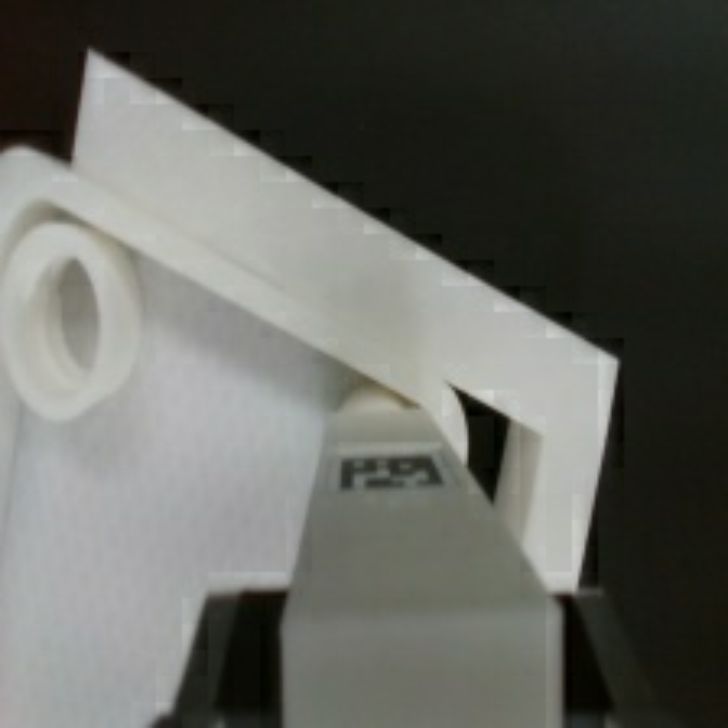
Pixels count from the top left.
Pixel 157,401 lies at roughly 7 inches from the camera.
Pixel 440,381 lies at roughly 6 inches from the camera.
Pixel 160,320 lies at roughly 7 inches from the camera.
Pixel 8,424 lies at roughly 7 inches from the camera.
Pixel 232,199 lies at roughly 6 inches from the camera.
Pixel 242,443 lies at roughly 7 inches from the camera.
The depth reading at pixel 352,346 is 6 inches.
